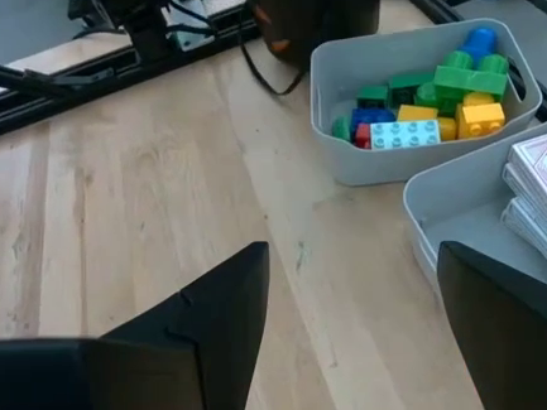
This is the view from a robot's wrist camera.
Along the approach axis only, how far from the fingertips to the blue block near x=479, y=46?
about 32.9 cm

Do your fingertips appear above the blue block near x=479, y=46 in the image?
no

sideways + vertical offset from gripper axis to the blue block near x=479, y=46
right by 15.2 cm / up by 4.7 cm

